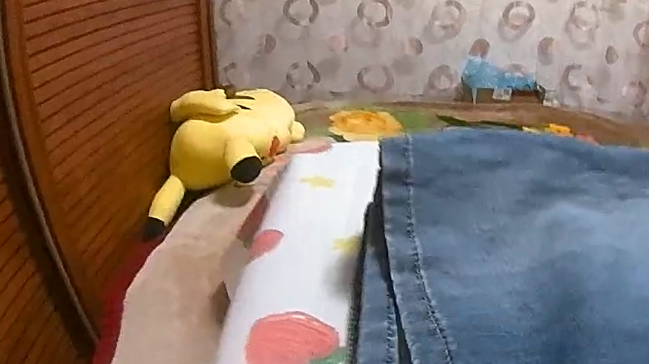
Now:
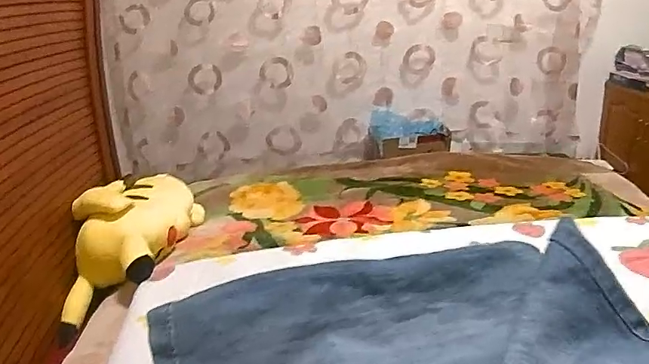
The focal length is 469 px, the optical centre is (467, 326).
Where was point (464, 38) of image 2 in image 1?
[564, 1]
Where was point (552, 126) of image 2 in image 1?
[641, 98]
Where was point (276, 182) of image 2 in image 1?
[376, 112]
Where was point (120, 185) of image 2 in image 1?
[221, 93]
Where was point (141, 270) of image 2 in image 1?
[247, 170]
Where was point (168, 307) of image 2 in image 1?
[403, 139]
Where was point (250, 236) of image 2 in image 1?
hidden
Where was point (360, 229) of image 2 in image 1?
hidden
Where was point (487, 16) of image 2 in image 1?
out of view
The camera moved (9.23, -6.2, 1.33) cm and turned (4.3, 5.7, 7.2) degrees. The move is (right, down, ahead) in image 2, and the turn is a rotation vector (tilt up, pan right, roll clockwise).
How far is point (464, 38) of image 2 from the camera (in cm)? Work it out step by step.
Match in image 1: (564, 1)
Lens distortion: too large to triangulate
Depth ≈ 173.6 cm
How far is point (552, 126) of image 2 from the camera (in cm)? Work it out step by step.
Match in image 1: (641, 98)
Lens distortion: too large to triangulate
Depth ≈ 202.8 cm
